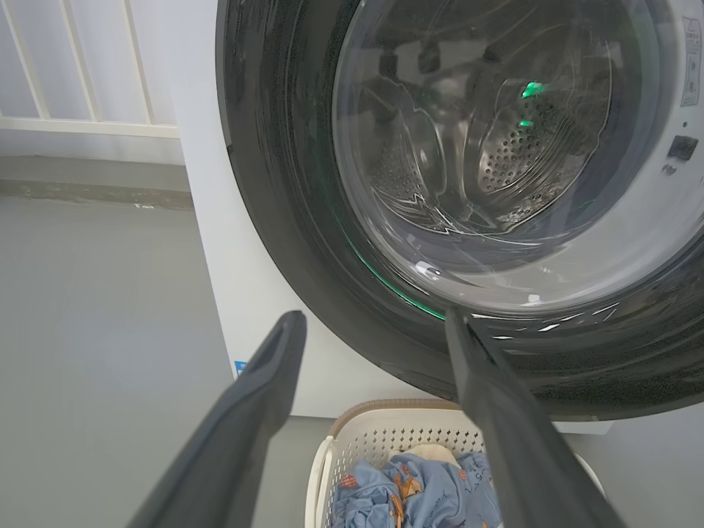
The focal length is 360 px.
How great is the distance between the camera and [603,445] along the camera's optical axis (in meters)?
0.527

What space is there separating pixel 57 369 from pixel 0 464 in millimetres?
165

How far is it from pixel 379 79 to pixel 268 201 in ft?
0.477

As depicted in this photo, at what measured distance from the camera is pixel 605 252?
0.368 metres

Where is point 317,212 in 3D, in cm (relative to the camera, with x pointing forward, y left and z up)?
(34.9, 3.3, 4.9)

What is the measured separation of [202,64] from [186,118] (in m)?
0.050

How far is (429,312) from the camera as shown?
37.7cm

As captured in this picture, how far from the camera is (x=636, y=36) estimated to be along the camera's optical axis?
0.267 metres

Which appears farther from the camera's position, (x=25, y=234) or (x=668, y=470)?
(x=25, y=234)

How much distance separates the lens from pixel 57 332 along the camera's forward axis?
71.1 centimetres

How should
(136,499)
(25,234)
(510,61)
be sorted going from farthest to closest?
(25,234) → (136,499) → (510,61)

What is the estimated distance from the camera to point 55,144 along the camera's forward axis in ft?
3.932

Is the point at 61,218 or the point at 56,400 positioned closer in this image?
the point at 56,400

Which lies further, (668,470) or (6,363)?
(6,363)

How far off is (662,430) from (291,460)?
0.585 m

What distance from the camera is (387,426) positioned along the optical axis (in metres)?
0.456

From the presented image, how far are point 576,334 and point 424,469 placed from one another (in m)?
0.221

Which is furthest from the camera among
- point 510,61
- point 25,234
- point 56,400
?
point 25,234

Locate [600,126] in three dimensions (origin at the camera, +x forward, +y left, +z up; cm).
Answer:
(31.9, -23.3, 13.0)

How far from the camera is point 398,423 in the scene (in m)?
0.455

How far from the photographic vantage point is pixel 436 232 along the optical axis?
39.4cm

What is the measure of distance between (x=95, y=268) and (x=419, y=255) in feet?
2.684

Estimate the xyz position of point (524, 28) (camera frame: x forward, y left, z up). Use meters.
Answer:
(0.285, -0.143, 0.197)
